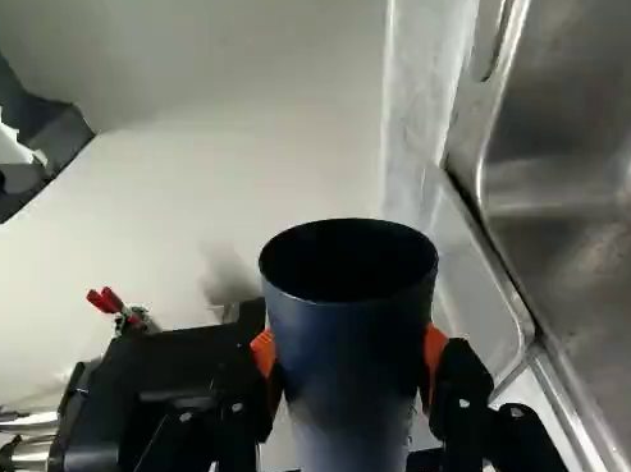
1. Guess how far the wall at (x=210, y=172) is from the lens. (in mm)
548
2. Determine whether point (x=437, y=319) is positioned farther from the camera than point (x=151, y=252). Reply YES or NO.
NO
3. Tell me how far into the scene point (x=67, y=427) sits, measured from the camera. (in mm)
485
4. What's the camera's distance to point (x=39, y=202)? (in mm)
592
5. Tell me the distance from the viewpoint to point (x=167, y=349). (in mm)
564
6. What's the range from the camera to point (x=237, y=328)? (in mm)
585
